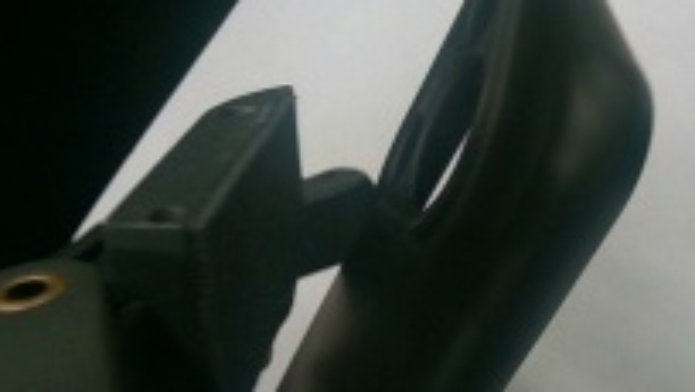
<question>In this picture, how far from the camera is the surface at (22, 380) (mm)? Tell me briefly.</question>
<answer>Around 68 millimeters.</answer>
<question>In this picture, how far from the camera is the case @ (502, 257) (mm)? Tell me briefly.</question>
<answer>Around 103 millimeters.</answer>
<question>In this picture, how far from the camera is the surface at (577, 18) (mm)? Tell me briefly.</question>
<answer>Around 101 millimeters.</answer>
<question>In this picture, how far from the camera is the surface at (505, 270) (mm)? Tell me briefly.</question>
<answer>Around 103 millimeters.</answer>
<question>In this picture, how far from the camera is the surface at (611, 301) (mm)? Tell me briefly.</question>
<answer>Around 232 millimeters.</answer>
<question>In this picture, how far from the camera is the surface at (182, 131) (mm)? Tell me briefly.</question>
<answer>Around 495 millimeters.</answer>
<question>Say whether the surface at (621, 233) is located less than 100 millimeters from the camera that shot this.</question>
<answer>No.</answer>
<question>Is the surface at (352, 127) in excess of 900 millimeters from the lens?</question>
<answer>No.</answer>
